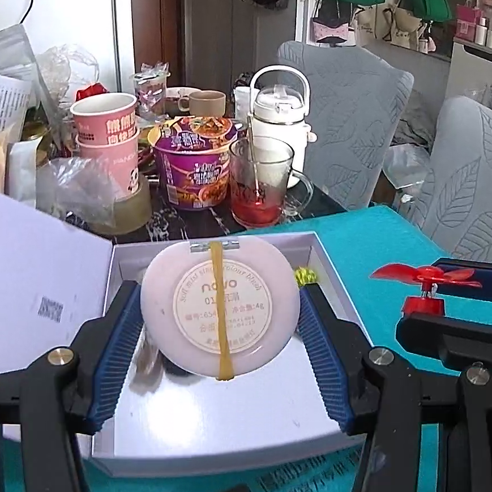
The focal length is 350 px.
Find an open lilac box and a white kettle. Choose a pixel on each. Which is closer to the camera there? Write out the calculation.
Open lilac box: pixel (218, 440), depth ≈ 23.0 cm
White kettle: pixel (278, 120), depth ≈ 50.8 cm
Depths: 23.0 < 50.8
Closer to the camera: open lilac box
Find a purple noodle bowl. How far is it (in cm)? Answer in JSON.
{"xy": [196, 161], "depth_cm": 47.2}
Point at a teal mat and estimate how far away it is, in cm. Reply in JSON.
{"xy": [388, 233], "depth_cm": 44.2}
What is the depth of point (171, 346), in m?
0.10
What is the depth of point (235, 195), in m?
0.47
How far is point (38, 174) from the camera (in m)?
0.35
